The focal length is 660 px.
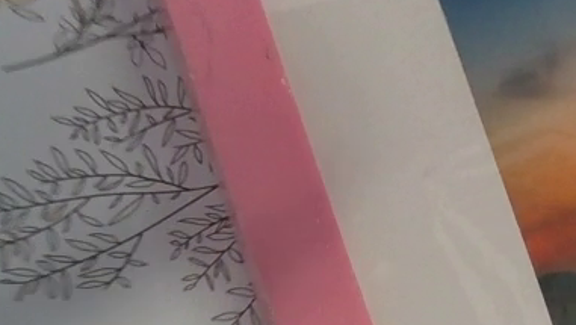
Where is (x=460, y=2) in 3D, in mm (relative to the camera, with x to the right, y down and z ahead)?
(48, -44, 176)

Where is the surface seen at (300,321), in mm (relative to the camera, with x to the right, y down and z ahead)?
(3, 39, 160)

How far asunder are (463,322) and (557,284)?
2.8cm

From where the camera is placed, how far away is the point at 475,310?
6.66 inches

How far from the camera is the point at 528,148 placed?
173 mm

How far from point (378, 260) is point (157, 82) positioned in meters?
0.070

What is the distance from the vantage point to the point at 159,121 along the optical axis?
0.161 meters

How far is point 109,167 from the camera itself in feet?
0.518

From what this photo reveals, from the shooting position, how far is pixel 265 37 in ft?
0.550

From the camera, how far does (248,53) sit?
16.6 cm

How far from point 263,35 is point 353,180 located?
0.043 m

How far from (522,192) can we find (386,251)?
0.133ft

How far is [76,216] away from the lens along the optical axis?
155 mm

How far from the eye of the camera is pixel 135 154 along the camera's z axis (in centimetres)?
15.9

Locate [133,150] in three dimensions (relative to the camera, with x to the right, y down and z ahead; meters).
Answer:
(-0.036, -0.003, 0.159)

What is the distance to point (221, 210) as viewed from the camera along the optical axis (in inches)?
6.34

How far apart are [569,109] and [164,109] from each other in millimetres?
109
